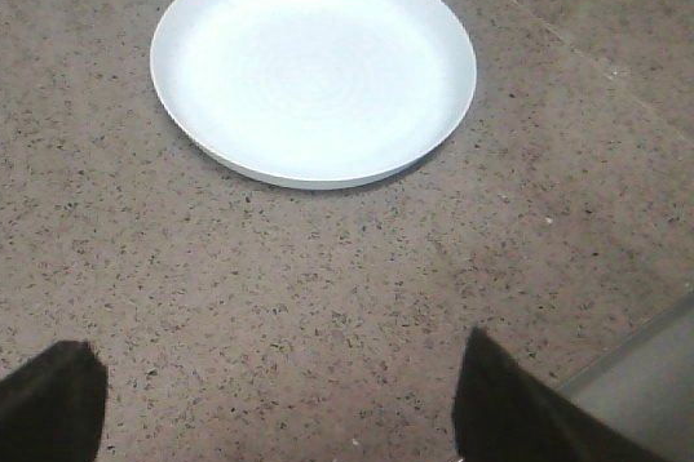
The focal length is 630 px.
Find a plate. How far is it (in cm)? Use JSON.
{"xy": [315, 76], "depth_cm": 37.4}
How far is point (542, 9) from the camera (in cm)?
41.7
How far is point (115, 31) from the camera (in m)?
0.394
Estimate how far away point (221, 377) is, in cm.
27.8
